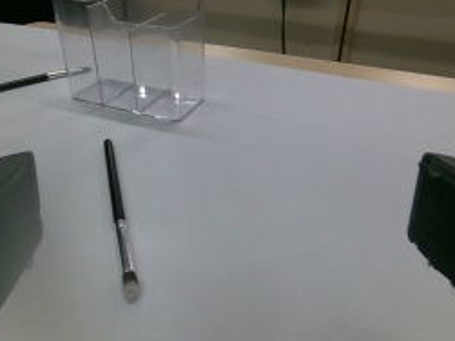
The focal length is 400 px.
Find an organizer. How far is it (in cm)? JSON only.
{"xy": [129, 29], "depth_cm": 32.2}
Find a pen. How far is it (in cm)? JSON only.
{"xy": [129, 280], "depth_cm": 19.8}
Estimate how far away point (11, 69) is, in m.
0.48
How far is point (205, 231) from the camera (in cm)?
23.4
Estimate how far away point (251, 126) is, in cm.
34.2
